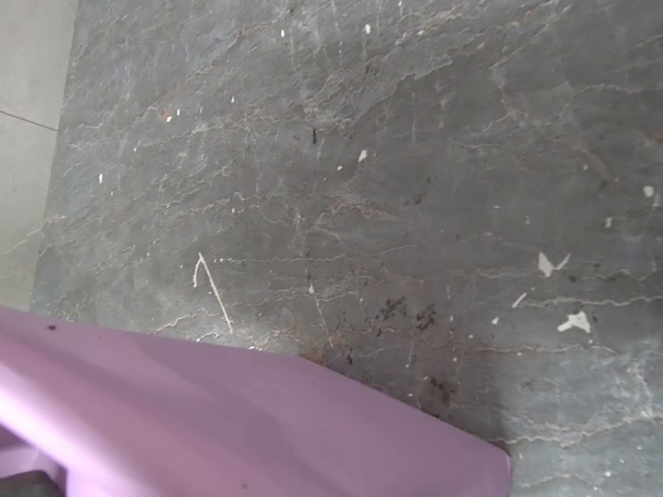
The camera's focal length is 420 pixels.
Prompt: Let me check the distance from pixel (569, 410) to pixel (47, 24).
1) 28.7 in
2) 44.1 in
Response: 1)

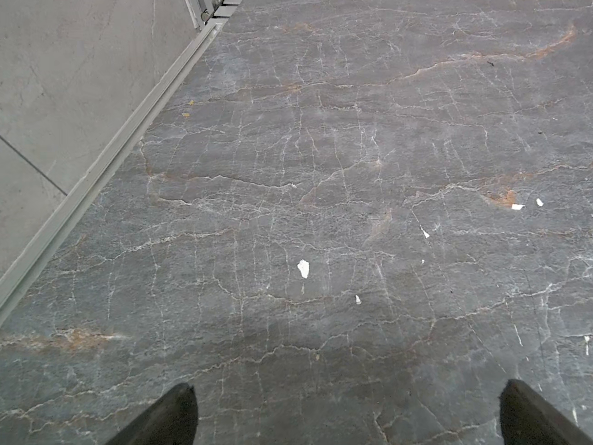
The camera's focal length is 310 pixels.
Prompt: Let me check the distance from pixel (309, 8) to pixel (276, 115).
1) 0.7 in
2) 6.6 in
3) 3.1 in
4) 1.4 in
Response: 2)

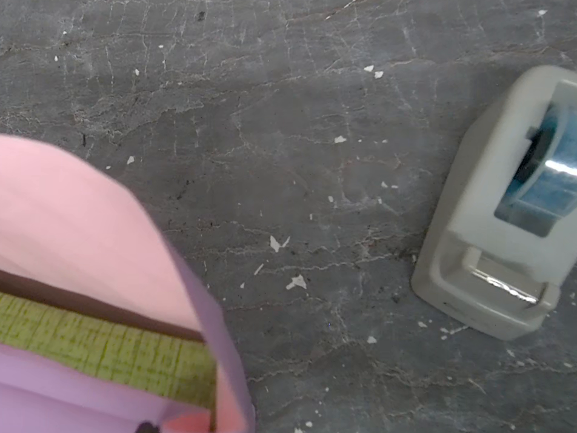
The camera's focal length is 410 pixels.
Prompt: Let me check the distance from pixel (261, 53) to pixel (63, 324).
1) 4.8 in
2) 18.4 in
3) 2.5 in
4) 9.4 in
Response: 4)

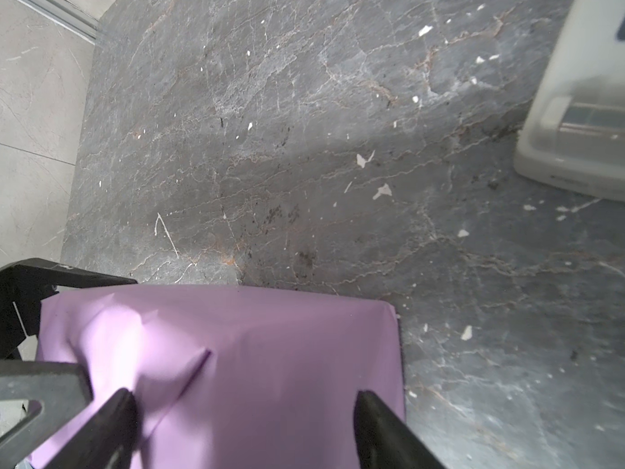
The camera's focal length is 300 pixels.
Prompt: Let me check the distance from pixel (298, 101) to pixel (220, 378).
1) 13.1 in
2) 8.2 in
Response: 2)

